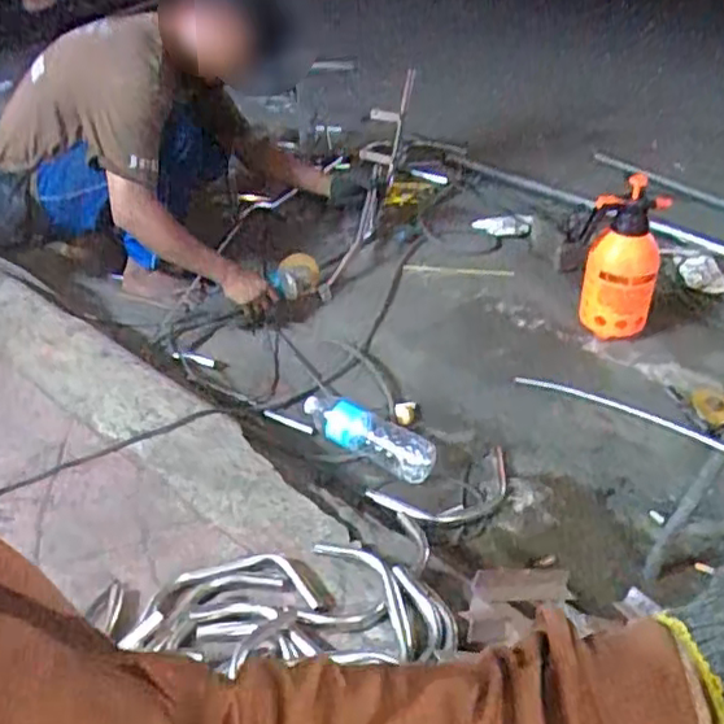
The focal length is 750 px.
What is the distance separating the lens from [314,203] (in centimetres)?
207.1

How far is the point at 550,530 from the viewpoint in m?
1.219

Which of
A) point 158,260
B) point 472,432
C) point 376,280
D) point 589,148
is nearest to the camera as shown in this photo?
point 472,432

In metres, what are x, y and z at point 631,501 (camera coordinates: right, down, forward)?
(0.452, 0.234, 1.260)

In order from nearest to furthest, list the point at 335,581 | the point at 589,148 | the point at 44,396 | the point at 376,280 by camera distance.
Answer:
the point at 335,581
the point at 44,396
the point at 376,280
the point at 589,148

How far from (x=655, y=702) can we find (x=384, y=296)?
1.620 metres

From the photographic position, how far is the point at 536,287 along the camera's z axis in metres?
1.652

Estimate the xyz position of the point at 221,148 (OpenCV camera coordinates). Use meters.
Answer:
(-0.338, -0.513, 1.806)

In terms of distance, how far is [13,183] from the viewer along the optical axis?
171.3cm

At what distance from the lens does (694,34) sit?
2065mm

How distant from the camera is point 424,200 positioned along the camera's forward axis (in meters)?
2.029

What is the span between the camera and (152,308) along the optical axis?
1.835m

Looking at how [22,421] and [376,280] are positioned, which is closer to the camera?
[22,421]

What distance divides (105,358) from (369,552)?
690 mm

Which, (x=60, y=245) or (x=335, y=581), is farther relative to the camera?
(x=60, y=245)

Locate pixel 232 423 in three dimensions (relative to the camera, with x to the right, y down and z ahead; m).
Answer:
(-0.213, 0.102, 1.240)

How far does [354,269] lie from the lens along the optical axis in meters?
1.887

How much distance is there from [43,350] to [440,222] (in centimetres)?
101.8

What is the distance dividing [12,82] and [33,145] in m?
0.949

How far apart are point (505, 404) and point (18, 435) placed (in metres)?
0.868

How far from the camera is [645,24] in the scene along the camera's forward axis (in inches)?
77.12

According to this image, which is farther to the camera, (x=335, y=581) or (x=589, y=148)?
(x=589, y=148)

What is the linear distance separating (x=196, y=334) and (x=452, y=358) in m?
0.590
